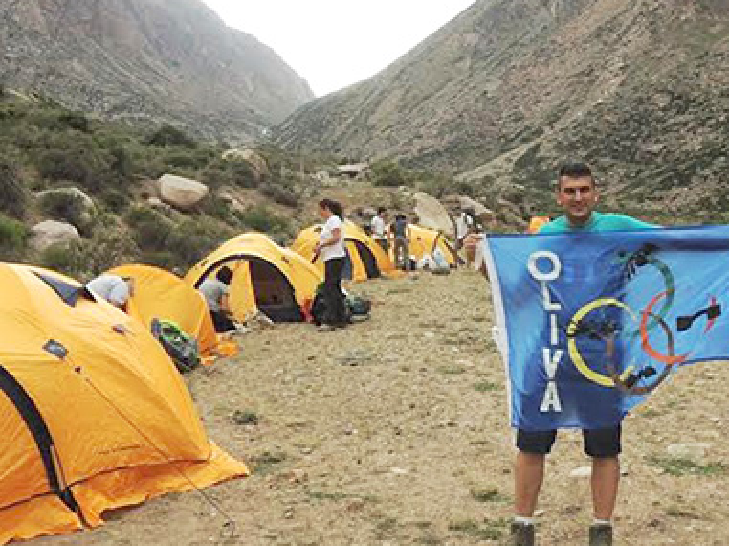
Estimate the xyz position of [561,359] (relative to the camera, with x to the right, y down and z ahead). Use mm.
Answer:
(1127, 488, 4777)

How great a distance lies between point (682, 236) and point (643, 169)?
61.4 metres

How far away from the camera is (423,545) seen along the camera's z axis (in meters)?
5.33

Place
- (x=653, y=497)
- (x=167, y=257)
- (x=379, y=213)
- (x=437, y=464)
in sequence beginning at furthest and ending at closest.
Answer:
(x=379, y=213) > (x=167, y=257) > (x=437, y=464) > (x=653, y=497)

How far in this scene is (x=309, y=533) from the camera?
564cm

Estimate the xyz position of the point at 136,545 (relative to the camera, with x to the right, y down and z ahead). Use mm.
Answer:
(-1425, 1710, 5627)

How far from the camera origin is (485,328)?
13660mm

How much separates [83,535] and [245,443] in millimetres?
2141

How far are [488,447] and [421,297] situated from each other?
1053 cm

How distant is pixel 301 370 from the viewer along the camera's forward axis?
10870 millimetres

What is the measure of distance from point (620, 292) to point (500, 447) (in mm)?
2722

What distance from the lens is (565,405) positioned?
4.73 m

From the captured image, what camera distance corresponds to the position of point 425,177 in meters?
41.3

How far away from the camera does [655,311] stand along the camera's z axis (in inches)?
197

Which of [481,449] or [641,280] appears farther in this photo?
[481,449]

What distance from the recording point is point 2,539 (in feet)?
18.6

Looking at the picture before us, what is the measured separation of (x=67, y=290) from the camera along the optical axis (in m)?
7.12

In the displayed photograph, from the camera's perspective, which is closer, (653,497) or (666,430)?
(653,497)

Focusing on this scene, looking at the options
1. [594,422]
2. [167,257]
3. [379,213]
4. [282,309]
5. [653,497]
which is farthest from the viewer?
[379,213]

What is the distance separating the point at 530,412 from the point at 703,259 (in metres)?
1.51

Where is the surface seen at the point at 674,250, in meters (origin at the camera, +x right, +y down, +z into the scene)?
(1.91, -0.14, 5.05)

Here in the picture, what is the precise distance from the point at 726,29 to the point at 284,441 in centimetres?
7529

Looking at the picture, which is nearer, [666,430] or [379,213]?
[666,430]
